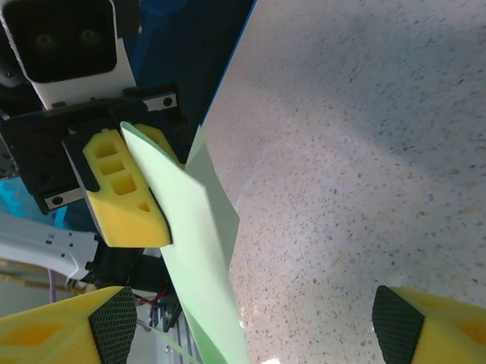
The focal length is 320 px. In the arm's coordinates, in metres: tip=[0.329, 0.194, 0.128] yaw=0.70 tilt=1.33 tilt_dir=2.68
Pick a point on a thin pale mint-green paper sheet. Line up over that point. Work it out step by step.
Thin pale mint-green paper sheet: pixel (195, 259)
Going straight down, the gripper lands at: (477, 341)
Offset right in the picture ≈ -0.030 m
Offset up in the picture ≈ 0.022 m
Picture right, in the arm's axes = (cos(yaw), sin(yaw)) = (cos(0.70), sin(0.70)) = (0.765, 0.644)
Picture up, in the arm's axes = (-sin(yaw), cos(yaw)) = (-0.644, 0.765)
Move = offset right × picture right + offset up × picture up = -0.030 × (0.765, 0.644) + 0.022 × (-0.644, 0.765) = (-0.037, -0.002) m
Target = tip + move = (0.329, 0.194) + (-0.037, -0.002) = (0.292, 0.192) m
Distance to move = √((-0.037)² + (-0.002)²) = 0.037 m
Lined up to begin with (within 0.02 m)? 0.037 ≥ 0.02, so no
